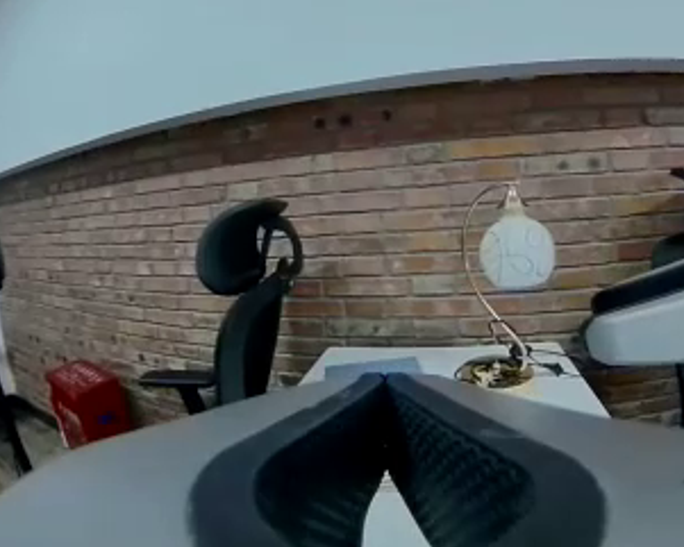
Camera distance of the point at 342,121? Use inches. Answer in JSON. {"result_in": 35.0}
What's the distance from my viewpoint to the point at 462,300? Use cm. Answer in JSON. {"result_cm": 88.6}
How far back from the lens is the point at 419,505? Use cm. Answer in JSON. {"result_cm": 9.6}
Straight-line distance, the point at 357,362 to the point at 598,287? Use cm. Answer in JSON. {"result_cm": 65.9}
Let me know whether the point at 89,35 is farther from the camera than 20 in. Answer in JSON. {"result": true}
